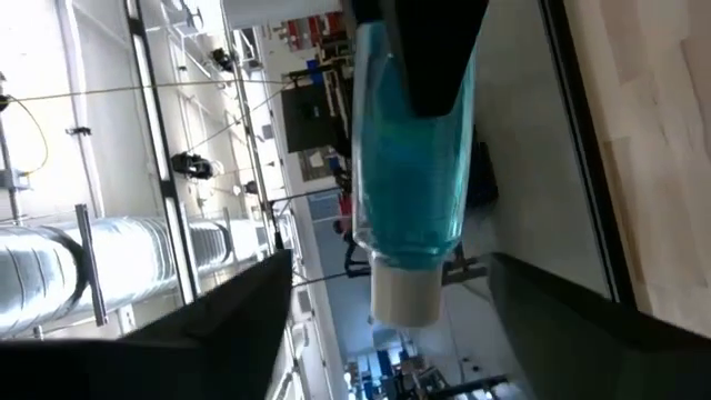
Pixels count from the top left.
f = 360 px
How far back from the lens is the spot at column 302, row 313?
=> 387.9 centimetres, roughly.
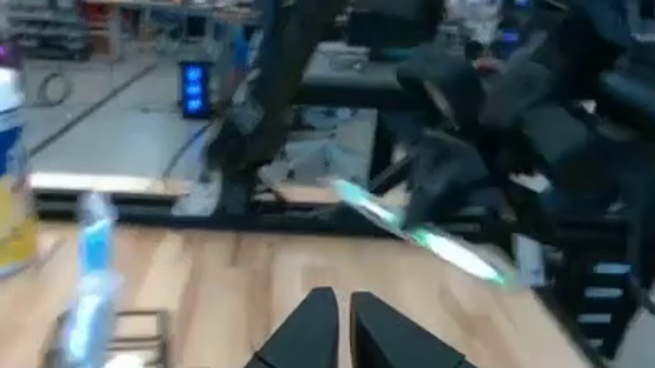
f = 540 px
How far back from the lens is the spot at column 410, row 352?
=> 7.7 centimetres, roughly.
